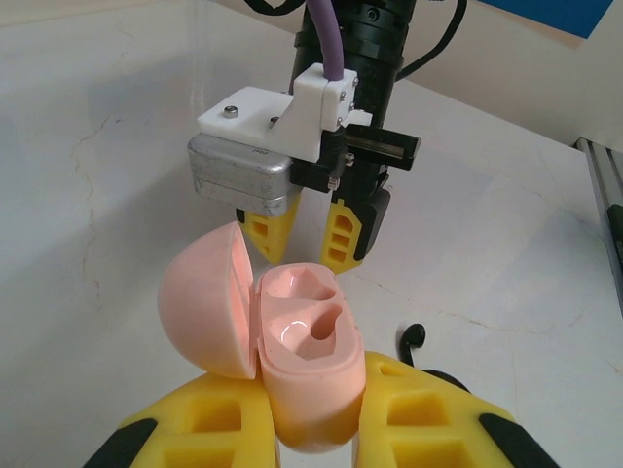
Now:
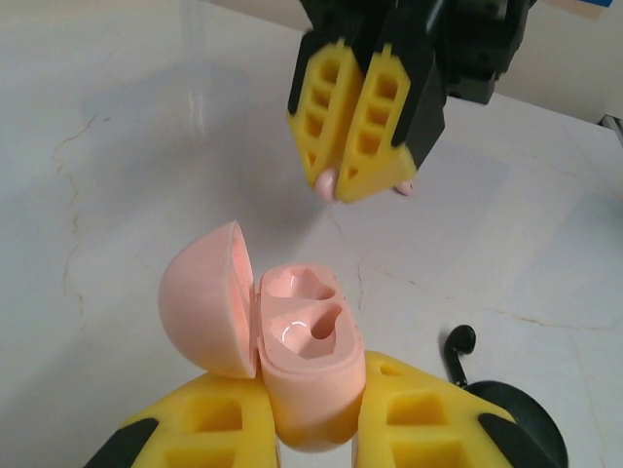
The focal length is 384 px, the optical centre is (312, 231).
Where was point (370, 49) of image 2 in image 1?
moved
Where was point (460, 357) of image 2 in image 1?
[412, 350]
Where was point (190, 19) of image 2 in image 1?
[197, 19]
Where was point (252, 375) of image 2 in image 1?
on the gripper
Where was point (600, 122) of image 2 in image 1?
[574, 144]
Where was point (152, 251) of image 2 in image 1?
[157, 246]
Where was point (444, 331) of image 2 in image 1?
[401, 328]
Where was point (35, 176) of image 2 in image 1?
[56, 173]
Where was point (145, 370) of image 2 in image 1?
[150, 347]
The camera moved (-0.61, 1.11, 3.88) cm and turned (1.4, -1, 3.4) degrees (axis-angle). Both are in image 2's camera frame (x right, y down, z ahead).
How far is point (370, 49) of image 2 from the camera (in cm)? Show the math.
Same point in image 1: it moved, so can't triangulate
Estimated depth ≈ 17.5 cm
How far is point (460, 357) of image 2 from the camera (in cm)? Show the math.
Same point in image 1: (412, 350)
Lens distortion: small
Corrected for the turn = (412, 350) rotated by (-1.4, 1, -3.4) degrees = (427, 355)
Parallax in x = 427 - 460 = -33 px
Pixels from centre = 427 - 312 = 115 px
Depth = (focal length * move right - pixels from centre * move ahead) / parallax = (384 * (-0.61) - 115 * 3.88) / (-33) = (-234.24 - 446.2) / (-33) = -680.44 / (-33) = 20.6 cm
